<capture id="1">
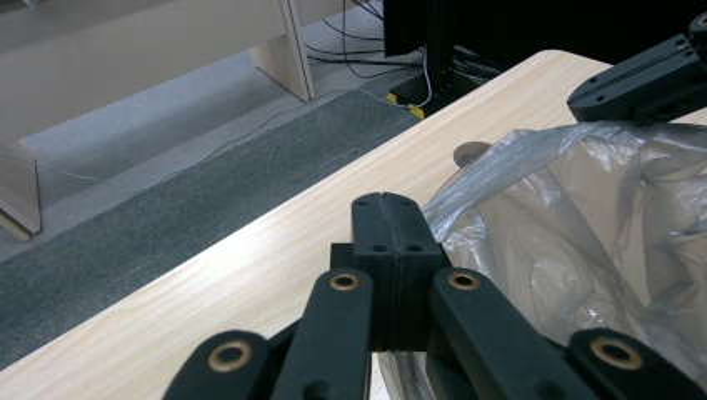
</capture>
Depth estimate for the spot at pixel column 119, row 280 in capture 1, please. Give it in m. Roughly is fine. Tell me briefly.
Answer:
Depth: 1.12 metres.
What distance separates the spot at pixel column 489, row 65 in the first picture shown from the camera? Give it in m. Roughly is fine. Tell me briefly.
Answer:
I'd say 1.43 metres.
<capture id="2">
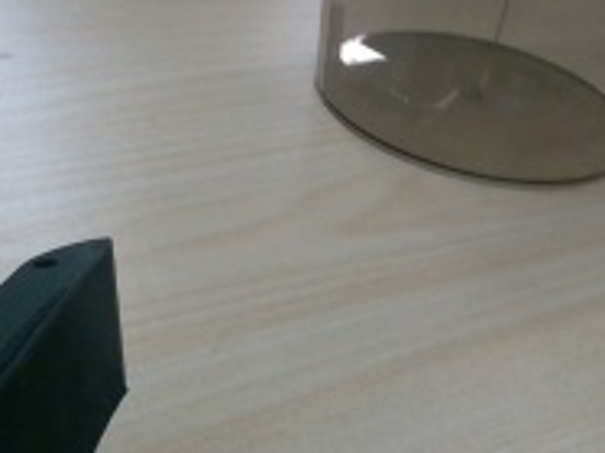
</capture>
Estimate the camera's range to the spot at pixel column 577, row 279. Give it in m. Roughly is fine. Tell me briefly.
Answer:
It's roughly 0.23 metres from the lens.
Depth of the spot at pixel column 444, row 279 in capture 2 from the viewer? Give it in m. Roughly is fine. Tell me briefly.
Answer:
It's about 0.22 metres away.
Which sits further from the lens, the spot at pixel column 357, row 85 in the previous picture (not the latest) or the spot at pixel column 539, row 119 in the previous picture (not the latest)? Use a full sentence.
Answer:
The spot at pixel column 357, row 85 in the previous picture (not the latest), it's more distant.
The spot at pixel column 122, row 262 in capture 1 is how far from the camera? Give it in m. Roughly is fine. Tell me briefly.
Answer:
Its depth is about 1.17 metres.
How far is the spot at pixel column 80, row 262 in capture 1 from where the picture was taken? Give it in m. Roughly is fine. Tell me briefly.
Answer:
About 1.18 metres.
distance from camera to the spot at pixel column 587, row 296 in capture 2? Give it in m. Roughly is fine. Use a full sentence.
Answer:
The camera is 0.22 metres from the spot at pixel column 587, row 296 in capture 2.
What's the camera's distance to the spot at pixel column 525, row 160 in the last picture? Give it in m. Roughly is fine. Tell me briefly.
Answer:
The depth is 0.26 metres.
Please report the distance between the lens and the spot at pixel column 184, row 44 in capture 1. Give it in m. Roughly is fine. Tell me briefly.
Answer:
1.27 metres from the camera.
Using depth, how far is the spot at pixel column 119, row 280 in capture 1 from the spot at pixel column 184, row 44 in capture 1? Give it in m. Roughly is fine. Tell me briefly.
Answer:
Approximately 0.83 metres.
